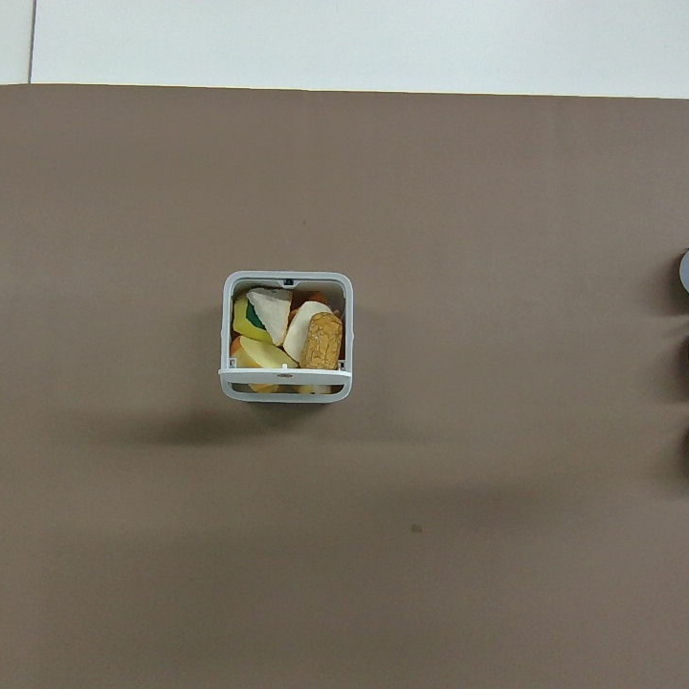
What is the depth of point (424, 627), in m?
0.837
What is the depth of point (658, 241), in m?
0.899
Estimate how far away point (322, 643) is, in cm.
82.8
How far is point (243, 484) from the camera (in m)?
0.853
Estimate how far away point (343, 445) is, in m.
0.859
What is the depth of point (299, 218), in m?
0.903
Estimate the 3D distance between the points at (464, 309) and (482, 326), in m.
0.034
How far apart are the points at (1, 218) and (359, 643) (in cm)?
73.5
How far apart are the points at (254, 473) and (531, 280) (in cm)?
45.6
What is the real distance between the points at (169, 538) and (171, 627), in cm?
10.9
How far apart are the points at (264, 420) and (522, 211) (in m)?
0.460
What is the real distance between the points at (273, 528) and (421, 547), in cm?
19.4
